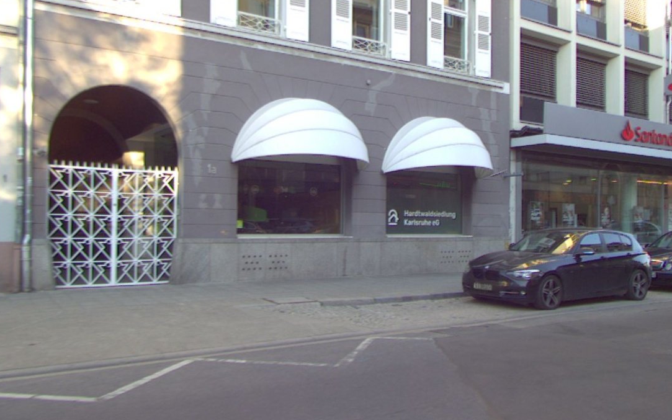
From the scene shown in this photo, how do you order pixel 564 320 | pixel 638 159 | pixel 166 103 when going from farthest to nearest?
pixel 638 159, pixel 166 103, pixel 564 320

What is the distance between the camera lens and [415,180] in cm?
1978

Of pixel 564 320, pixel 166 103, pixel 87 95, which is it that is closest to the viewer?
pixel 564 320

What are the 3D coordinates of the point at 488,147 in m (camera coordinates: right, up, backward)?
(4.12, 1.62, -16.89)

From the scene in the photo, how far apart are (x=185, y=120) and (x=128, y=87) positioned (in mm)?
1218

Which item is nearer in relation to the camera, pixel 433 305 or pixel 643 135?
pixel 433 305

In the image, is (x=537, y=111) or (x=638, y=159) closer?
(x=537, y=111)

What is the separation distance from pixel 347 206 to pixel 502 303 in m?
4.57

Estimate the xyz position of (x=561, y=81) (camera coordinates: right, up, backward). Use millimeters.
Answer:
(6967, 3834, -19324)

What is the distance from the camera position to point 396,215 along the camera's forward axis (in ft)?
49.8

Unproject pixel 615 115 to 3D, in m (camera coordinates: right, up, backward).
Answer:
(8.24, 2.67, -18.44)

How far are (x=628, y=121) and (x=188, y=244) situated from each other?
1367cm

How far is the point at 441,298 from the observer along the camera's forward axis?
38.9 feet

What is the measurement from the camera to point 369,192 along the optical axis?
47.7 ft

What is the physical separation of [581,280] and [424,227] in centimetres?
508

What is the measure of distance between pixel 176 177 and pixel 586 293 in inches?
317

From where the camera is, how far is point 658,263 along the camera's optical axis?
1395 cm

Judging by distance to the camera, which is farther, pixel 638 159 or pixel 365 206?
pixel 638 159

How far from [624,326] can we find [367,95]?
771cm

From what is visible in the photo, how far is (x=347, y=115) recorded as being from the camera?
13580 mm

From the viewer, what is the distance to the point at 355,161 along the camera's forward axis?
1433 cm

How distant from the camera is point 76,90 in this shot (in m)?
10.9

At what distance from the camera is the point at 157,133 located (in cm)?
1433
